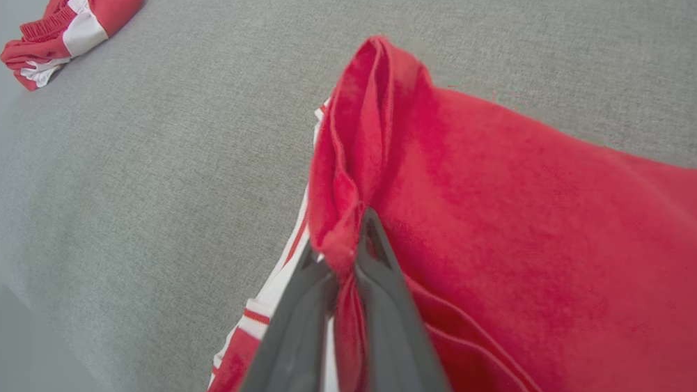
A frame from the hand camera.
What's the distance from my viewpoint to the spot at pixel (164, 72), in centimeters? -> 29.3 cm
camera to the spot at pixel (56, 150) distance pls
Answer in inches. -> 12.5 in
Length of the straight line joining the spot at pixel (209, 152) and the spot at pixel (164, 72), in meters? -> 0.113 m
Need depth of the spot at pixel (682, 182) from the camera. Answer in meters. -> 0.133 m
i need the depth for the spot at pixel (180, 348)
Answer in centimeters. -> 19.5 cm
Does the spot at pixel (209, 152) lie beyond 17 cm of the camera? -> Yes
